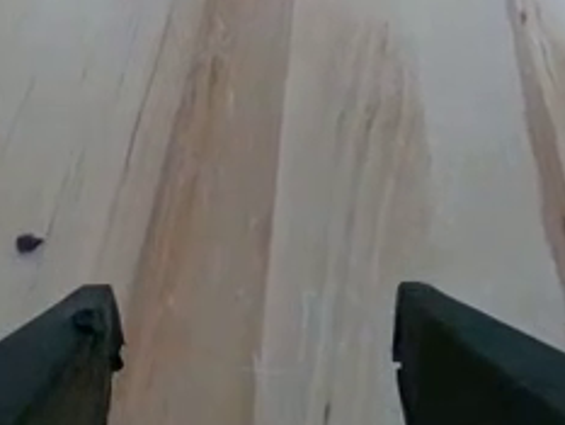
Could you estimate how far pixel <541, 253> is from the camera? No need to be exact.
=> 22 cm
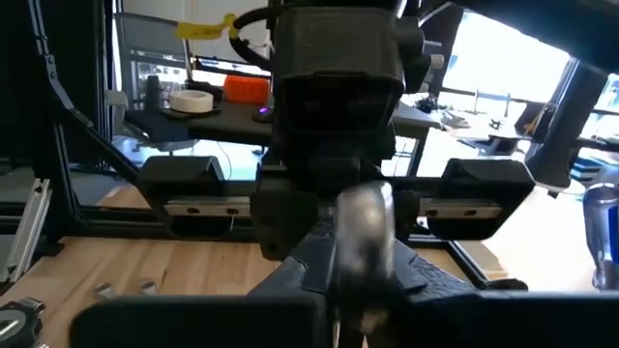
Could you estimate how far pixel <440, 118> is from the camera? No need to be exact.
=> 218 cm
